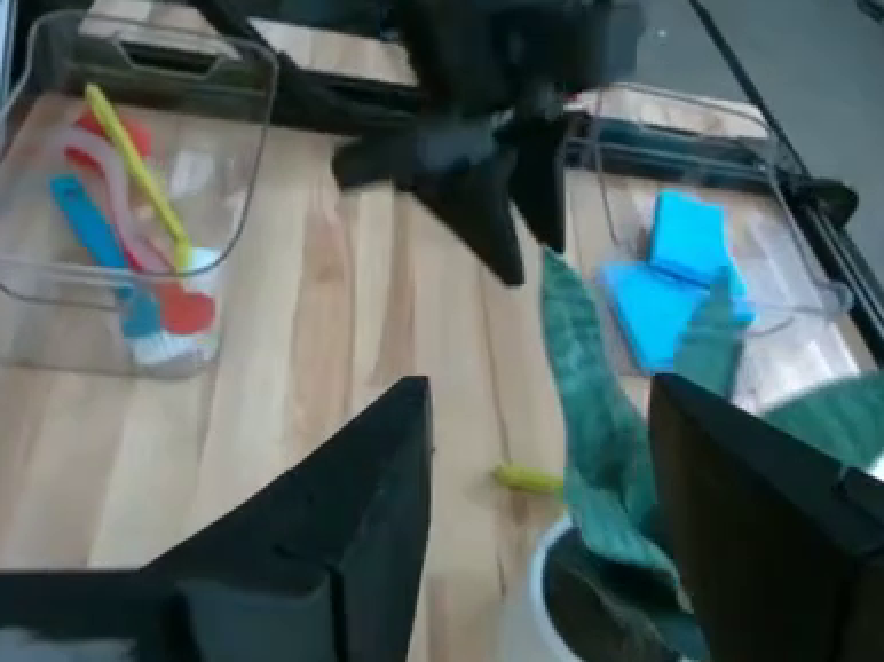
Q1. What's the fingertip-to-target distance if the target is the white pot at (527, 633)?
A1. 0.288 m

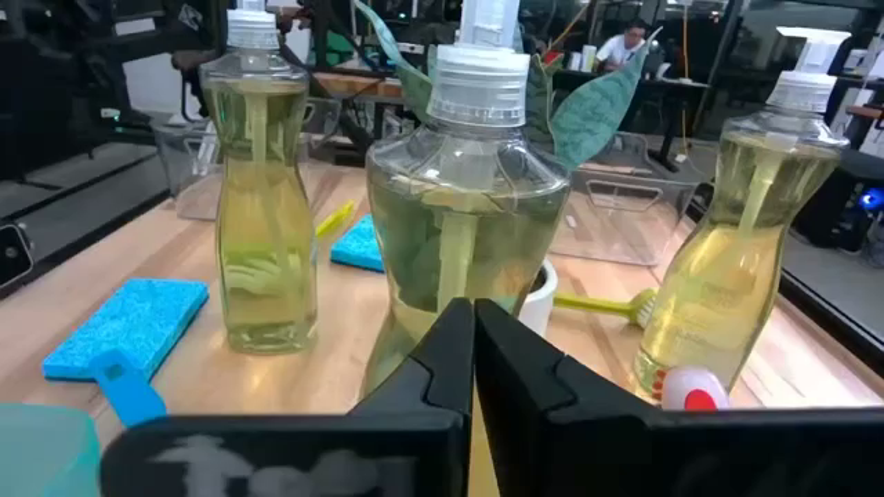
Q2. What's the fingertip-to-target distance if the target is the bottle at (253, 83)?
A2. 0.222 m

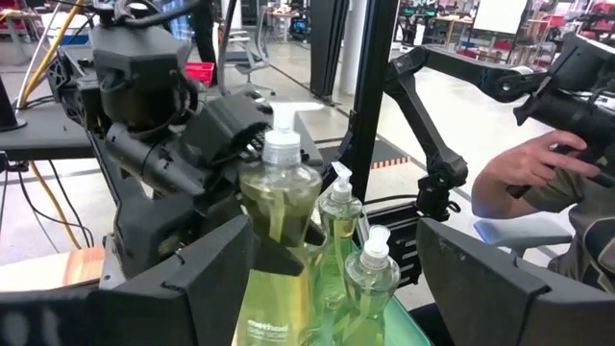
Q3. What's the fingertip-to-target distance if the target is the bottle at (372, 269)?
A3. 0.238 m

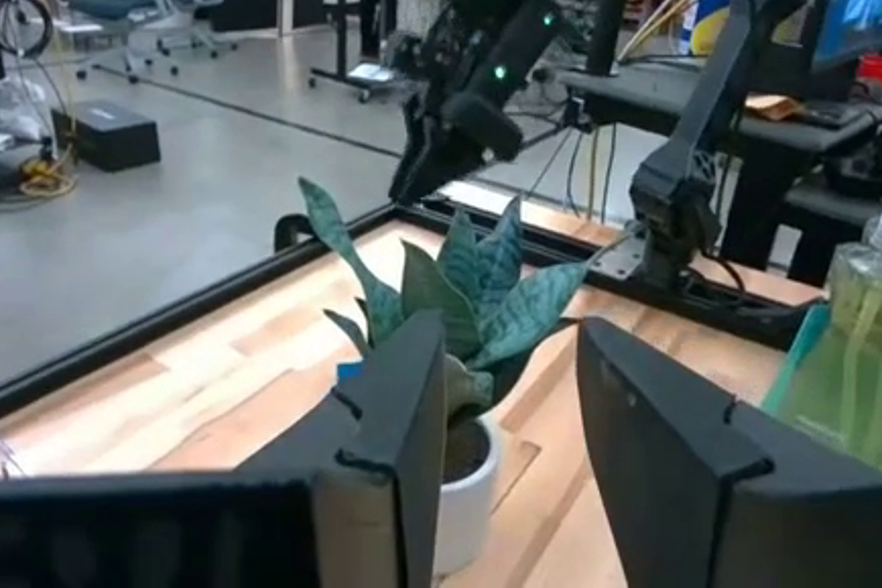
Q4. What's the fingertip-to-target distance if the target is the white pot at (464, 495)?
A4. 0.317 m

